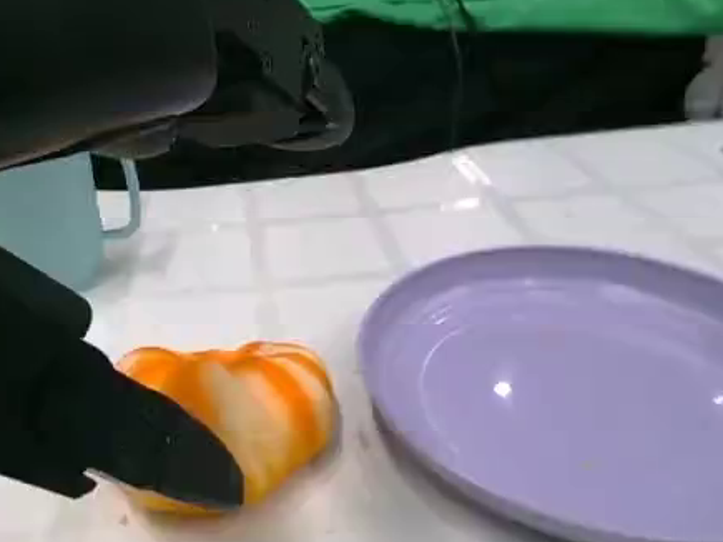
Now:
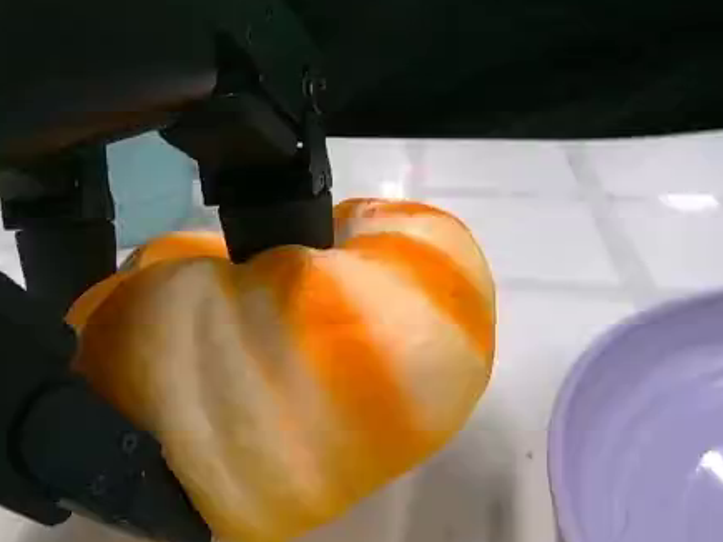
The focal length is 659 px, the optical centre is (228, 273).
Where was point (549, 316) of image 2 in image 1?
[352, 296]
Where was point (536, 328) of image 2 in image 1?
[346, 304]
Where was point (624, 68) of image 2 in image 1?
[379, 107]
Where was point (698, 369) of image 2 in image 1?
[429, 312]
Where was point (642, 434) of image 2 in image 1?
[405, 351]
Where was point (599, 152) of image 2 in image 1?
[370, 175]
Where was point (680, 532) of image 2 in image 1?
[426, 395]
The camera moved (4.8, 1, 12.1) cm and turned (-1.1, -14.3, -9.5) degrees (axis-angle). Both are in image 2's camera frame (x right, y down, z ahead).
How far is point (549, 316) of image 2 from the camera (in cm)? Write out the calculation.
Match in image 1: (352, 296)
Lens distortion: small
With the camera's turn undone = (352, 296) rotated by (1.1, 14.3, 9.5) degrees = (529, 321)
Parallax in x = 529 - 549 = -20 px
Pixels from centre = 529 - 228 = 301 px
Depth = (focal length * move right - pixels from centre * move ahead) / parallax = (659 * 4.8 - 301 * 12.1) / (-20) = (3163.2 - 3642.1) / (-20) = -478.9 / (-20) = 23.9 cm
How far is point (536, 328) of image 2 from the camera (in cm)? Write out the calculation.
Match in image 1: (346, 304)
Lens distortion: small
With the camera's turn undone = (346, 304) rotated by (1.1, 14.3, 9.5) degrees = (520, 328)
Parallax in x = 520 - 536 = -16 px
Pixels from centre = 520 - 228 = 292 px
Depth = (focal length * move right - pixels from centre * move ahead) / parallax = (659 * 4.8 - 292 * 12.1) / (-16) = (3163.2 - 3533.2) / (-16) = -370 / (-16) = 23.1 cm
